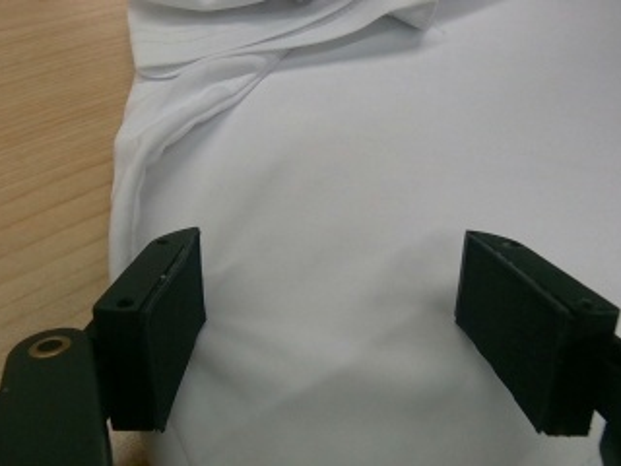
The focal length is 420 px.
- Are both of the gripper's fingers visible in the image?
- Yes, both fingers of the gripper are visible.
- Looking at this photo, what's the depth of the spot at pixel 418,327? In mm, please.
- 93 mm
- How far is the spot at pixel 392,393 located from the white cloth @ 425,146? In mm, please.
- 74 mm
- whats closer to the camera the white cloth @ 425,146 or the spot at pixel 193,296
- the spot at pixel 193,296
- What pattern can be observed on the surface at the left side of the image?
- A wood grain pattern
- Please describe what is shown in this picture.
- The picture shows the two dark fingers of an open gripper above a white piece of fabric, which lies with some folds on a light brown wood-grain surface.
